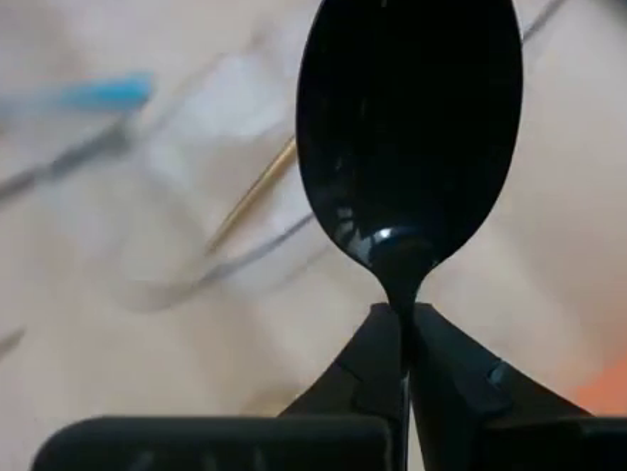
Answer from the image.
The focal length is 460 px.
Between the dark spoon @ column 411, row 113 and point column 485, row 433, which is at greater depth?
The dark spoon @ column 411, row 113.
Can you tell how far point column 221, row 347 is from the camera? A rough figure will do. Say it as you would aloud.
Twenty-eight centimetres.
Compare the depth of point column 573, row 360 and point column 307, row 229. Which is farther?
Point column 307, row 229.
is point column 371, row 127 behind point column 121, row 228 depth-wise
No.
